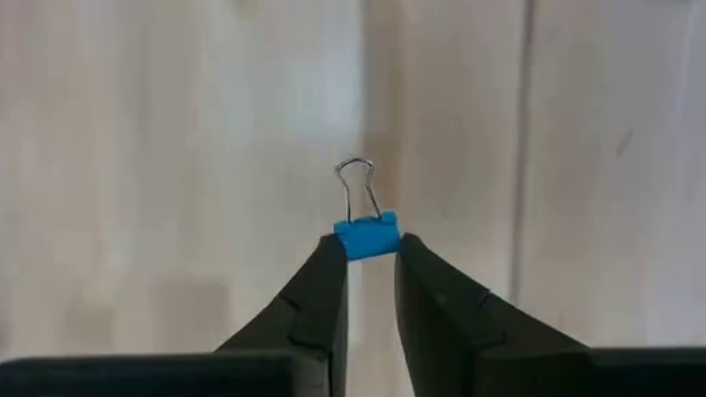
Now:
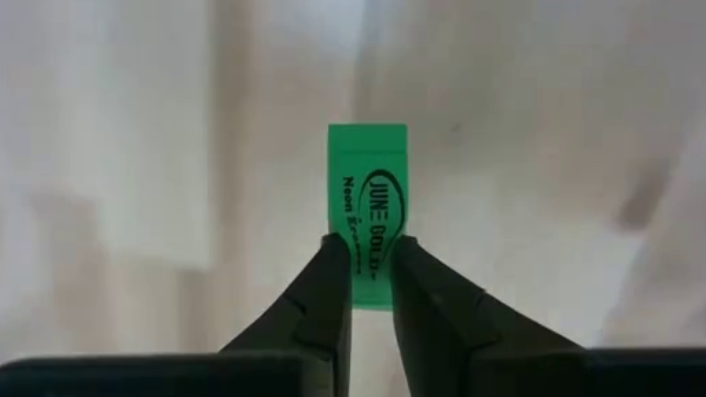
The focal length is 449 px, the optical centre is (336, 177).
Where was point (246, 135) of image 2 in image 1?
[394, 190]
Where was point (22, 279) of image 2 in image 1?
hidden
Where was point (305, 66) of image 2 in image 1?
[454, 109]
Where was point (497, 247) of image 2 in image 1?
[686, 274]
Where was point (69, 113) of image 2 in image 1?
[198, 195]
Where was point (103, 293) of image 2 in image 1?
out of view
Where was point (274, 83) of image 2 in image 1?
[422, 131]
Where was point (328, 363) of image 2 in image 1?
on the gripper
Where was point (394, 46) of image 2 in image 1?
[546, 76]
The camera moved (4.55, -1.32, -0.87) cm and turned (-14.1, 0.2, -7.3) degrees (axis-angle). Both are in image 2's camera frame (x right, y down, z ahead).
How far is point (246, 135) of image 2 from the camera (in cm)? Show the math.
Match in image 1: (394, 190)
Lens distortion: small
With the camera's turn undone = (394, 190) rotated by (14.1, -0.2, 7.3) degrees = (399, 86)
Disparity in x = 399 - 246 = 153 px
Pixels from centre = 399 - 336 = 63 px
Depth = (focal length * move right - pixels from centre * move ahead) / disparity = (449 * 4.55 - 63 * (-0.87)) / 153 = (2042.95 - (-54.81)) / 153 = 2097.76 / 153 = 13.7 cm
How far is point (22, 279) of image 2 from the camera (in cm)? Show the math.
Match in image 1: hidden, so can't triangulate
Depth ≈ 17.9 cm
